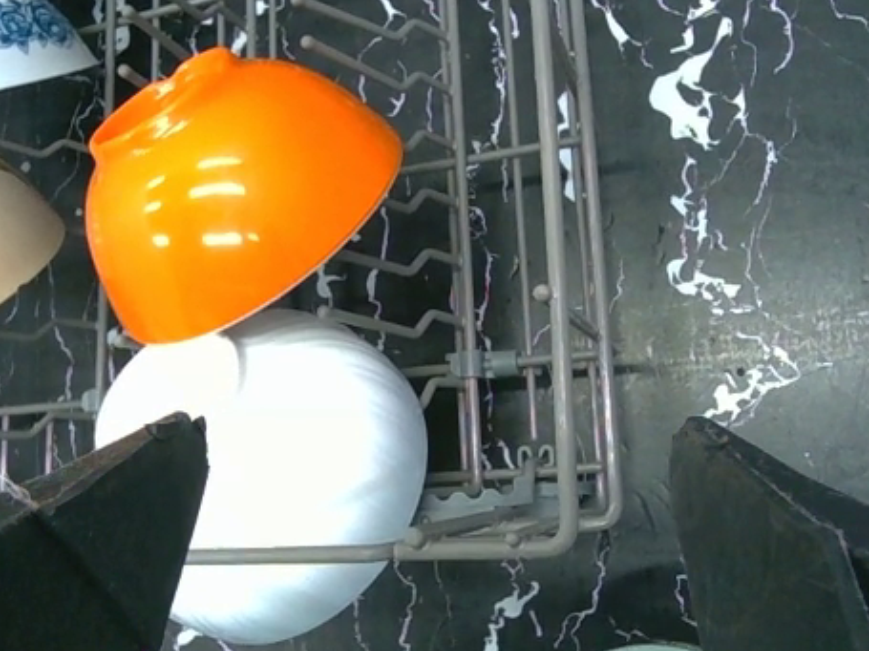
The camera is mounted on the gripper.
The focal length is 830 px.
(1) Judging by the image, how wide do you think the orange bowl at (245, 157) is?
Solution: approximately 10.0 cm
(2) Guess how far the orange bowl at (245, 157) is from the lens.
Solution: approximately 25.0 cm
